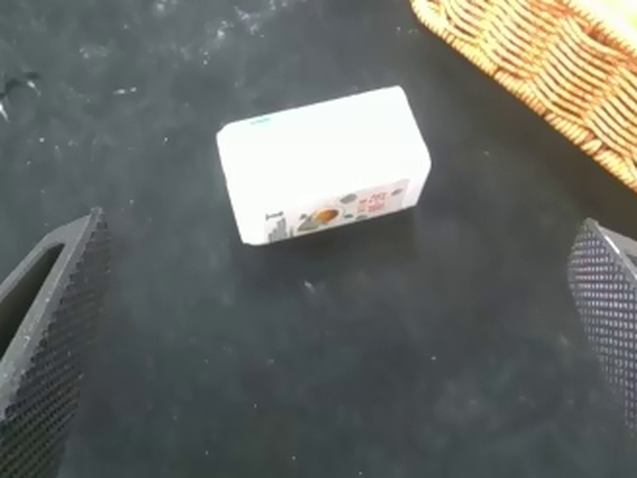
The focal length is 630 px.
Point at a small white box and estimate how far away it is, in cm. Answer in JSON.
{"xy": [325, 164], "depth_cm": 25.5}
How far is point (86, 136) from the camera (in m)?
0.297
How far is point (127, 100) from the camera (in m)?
0.305
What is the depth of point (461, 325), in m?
0.273
